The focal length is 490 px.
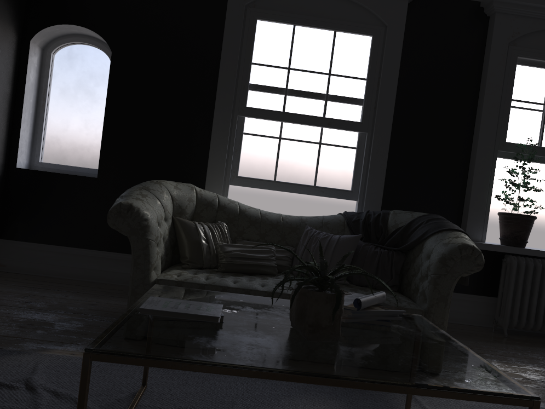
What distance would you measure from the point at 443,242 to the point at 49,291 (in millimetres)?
3473

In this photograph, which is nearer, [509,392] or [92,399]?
[509,392]

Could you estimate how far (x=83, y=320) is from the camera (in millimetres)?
3662

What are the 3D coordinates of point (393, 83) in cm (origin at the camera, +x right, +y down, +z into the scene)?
(126, -126, 506)

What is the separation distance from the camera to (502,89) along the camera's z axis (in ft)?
16.8

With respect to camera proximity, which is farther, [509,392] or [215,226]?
[215,226]

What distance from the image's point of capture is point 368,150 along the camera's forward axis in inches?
200

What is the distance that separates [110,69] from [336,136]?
245 centimetres

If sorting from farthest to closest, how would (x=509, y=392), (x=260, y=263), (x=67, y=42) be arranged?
(x=67, y=42)
(x=260, y=263)
(x=509, y=392)

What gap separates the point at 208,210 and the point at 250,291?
3.68 feet

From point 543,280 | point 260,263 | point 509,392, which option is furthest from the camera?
point 543,280

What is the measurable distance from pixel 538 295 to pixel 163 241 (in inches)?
152

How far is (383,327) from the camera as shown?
223 centimetres

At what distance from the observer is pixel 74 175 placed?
5.06 m

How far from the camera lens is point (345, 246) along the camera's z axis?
413cm

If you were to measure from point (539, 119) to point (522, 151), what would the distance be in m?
0.47

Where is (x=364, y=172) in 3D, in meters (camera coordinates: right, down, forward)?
(0.96, -0.33, 5.09)

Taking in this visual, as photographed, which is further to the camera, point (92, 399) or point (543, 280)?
point (543, 280)

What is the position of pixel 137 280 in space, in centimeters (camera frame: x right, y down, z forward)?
(-97, 54, 346)

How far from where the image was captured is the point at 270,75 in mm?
5054

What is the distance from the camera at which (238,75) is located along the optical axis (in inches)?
198

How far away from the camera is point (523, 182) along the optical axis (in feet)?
16.8

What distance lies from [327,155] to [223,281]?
7.01 ft
